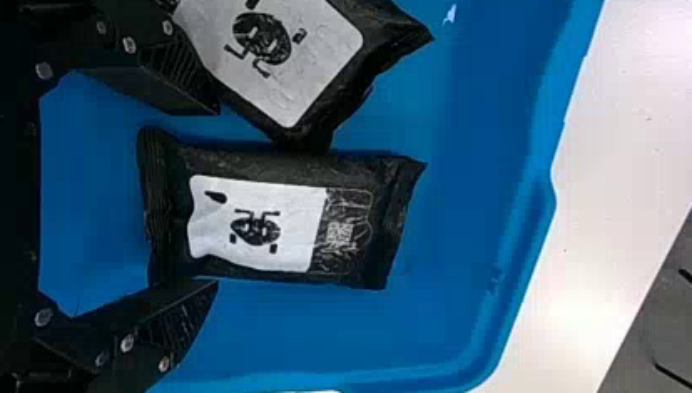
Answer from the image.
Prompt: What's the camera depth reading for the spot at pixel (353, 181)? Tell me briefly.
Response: I'd say 18.4 centimeters.

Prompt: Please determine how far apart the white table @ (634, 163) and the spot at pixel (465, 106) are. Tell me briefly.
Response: Close to 15.1 centimeters.

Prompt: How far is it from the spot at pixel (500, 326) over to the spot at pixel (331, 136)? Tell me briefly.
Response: They're about 12.8 centimeters apart.

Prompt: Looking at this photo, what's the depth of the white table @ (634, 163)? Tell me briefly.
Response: It's 24.6 centimeters away.

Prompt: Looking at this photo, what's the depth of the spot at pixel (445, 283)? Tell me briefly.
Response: It's roughly 20.9 centimeters from the lens.

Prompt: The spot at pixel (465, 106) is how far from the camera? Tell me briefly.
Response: Approximately 18.6 centimeters.

